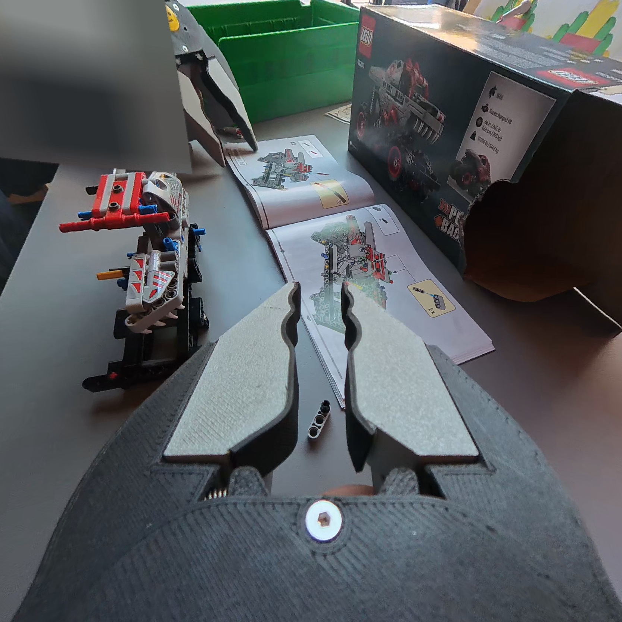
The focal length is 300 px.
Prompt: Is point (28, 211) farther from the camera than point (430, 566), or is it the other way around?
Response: I think point (28, 211).

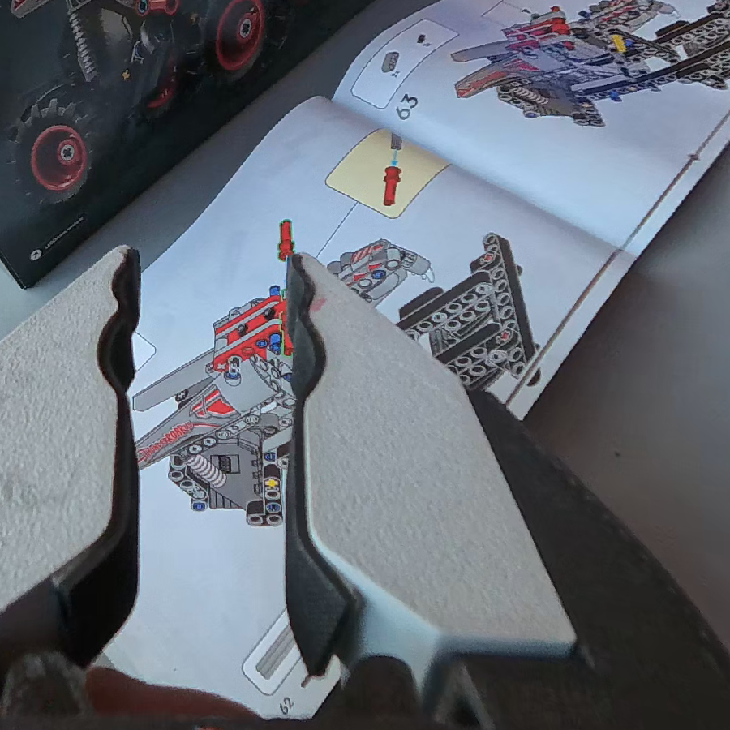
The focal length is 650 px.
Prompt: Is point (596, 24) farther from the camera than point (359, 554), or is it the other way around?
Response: I think point (596, 24).

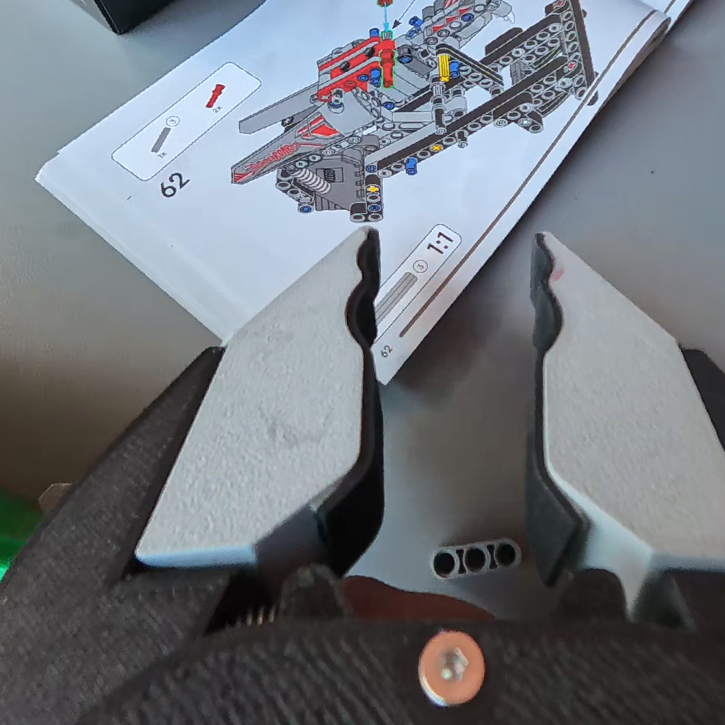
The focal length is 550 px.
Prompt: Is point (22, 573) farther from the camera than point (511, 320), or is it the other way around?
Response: I think point (511, 320).

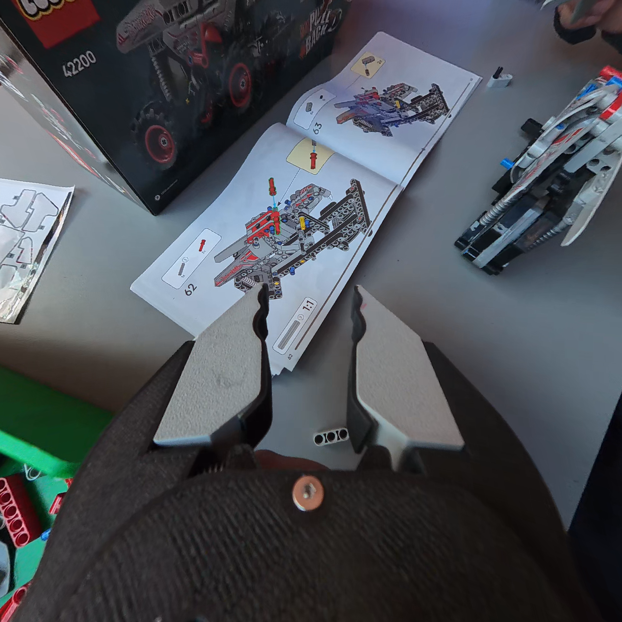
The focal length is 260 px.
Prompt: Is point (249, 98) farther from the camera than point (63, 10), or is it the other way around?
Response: I think point (249, 98).

